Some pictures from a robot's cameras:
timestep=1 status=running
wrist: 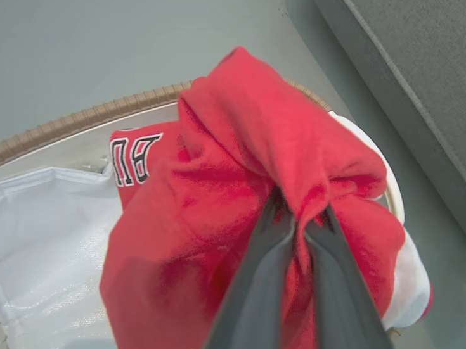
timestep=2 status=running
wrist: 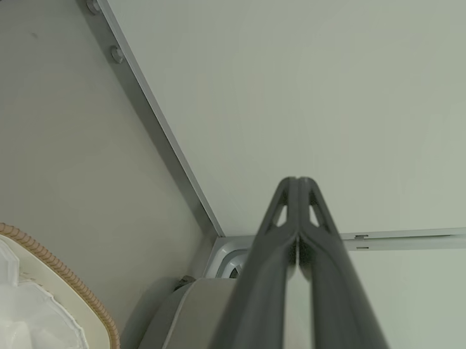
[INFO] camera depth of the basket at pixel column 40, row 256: 382 millimetres
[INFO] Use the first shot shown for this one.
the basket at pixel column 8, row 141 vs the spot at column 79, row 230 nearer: the basket at pixel column 8, row 141
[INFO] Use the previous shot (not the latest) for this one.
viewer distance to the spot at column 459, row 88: 262 millimetres
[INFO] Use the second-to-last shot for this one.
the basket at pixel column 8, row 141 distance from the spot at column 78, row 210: 77 millimetres
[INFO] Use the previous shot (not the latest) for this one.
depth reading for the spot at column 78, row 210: 259 millimetres
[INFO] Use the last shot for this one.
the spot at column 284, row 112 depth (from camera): 631 millimetres
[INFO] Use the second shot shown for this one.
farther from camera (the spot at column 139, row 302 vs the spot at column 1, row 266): the spot at column 139, row 302
